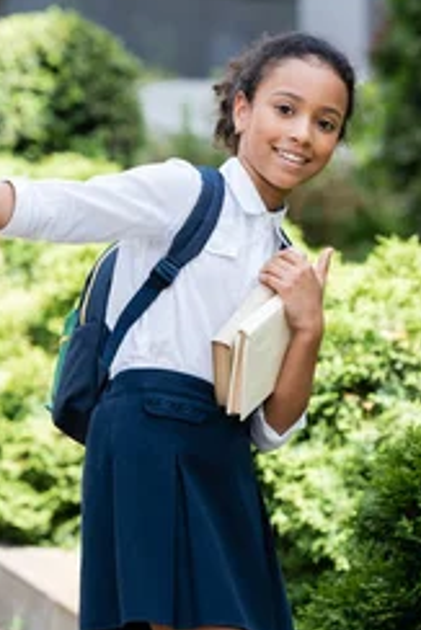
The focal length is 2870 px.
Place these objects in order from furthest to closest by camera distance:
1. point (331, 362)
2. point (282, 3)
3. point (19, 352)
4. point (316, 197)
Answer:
point (282, 3), point (316, 197), point (19, 352), point (331, 362)

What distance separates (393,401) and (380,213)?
8281 mm

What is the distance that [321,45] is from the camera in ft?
16.9

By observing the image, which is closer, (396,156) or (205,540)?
(205,540)

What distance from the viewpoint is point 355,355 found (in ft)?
23.6

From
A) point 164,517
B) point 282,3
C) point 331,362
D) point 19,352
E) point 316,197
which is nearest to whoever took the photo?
point 164,517

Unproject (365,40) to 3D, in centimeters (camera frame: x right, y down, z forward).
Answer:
(136, -241, 2531)

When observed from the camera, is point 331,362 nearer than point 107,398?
No

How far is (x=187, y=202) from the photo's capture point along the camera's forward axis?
5.03 m

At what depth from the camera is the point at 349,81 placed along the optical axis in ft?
17.0

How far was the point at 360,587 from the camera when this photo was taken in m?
5.87

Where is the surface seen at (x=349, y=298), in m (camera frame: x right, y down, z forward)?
(0.36, -0.04, 7.38)

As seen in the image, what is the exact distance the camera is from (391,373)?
721 centimetres

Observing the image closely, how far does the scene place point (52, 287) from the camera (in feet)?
30.2

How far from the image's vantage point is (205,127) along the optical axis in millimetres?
22615

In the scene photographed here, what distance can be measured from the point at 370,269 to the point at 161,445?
105 inches

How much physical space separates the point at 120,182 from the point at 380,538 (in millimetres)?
1311

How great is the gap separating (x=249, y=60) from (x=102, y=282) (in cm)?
48

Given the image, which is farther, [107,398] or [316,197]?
[316,197]

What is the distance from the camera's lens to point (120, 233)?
196 inches

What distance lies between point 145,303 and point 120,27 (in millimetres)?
26773

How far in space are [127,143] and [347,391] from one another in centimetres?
749

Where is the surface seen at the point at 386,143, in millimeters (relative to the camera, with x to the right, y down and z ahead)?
(952, -930, 15606)
